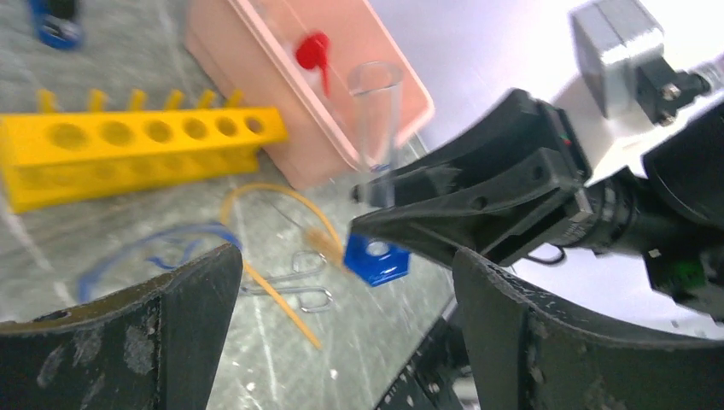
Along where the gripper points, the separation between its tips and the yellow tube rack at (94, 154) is 12.3 cm.
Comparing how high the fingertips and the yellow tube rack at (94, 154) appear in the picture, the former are lower.
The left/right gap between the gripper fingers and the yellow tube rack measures 19.7 cm to the left.
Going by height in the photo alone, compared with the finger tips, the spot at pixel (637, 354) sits lower.
